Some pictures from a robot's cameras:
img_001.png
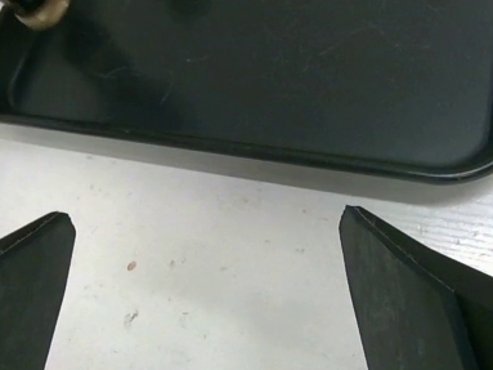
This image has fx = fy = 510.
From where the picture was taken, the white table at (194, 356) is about 10 inches away.
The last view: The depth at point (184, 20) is 13 inches.
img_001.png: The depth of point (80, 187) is 12 inches.
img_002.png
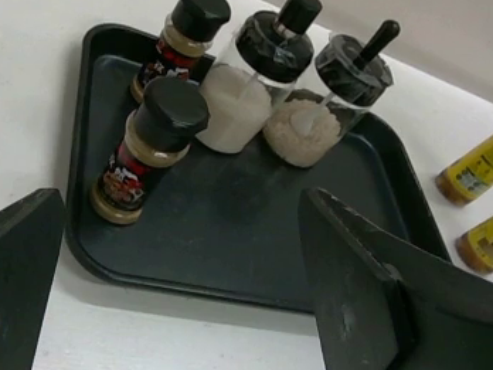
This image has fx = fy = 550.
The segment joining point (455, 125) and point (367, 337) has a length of 28 inches.
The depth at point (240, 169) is 18 inches.
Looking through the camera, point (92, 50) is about 17 inches away.
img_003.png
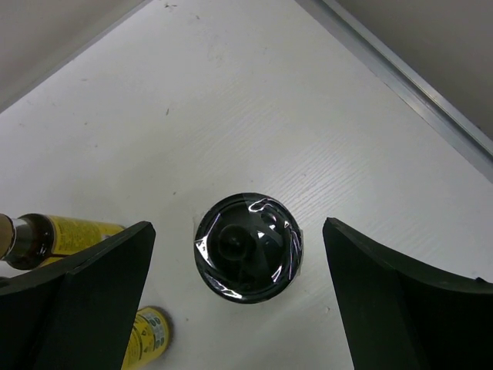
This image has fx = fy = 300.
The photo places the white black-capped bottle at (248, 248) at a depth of 6 inches.
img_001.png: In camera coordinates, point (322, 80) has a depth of 11 inches.
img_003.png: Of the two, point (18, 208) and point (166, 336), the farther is point (18, 208).
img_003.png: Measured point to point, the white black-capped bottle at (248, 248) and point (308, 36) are 10 inches apart.
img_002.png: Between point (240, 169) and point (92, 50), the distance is 6 inches.
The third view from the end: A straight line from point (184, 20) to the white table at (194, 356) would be 8 inches long.
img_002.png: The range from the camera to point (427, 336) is 3 inches.
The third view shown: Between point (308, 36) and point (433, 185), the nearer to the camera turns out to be point (433, 185).
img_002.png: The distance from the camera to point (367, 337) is 4 inches.
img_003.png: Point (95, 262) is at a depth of 4 inches.
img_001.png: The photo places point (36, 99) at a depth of 14 inches.
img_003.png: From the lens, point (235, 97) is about 12 inches away.
